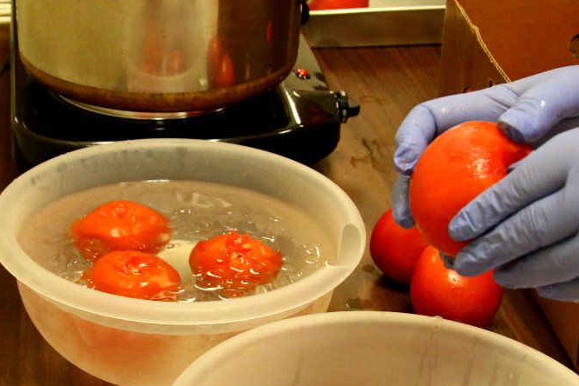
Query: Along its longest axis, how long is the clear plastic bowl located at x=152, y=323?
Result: 9.7 inches
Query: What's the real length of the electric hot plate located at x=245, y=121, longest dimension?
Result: 11.5 inches
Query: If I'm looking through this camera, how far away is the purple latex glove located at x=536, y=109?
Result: 37.3 inches
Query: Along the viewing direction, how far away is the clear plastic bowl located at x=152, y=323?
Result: 37.1 inches
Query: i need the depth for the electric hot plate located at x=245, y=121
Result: 47.4 inches
